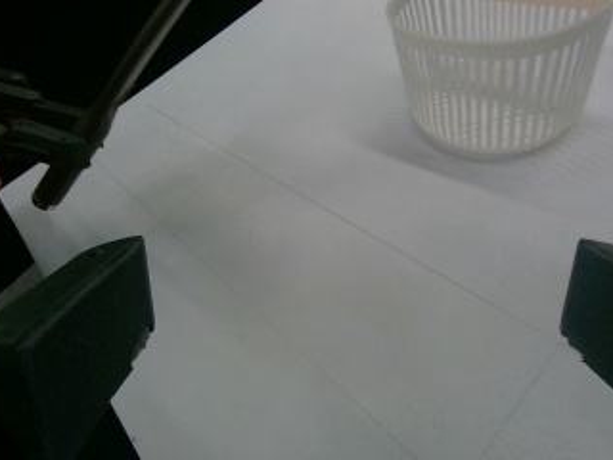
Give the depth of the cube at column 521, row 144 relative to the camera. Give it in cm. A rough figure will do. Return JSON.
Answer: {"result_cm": null}
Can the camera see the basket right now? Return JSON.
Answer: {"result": true}
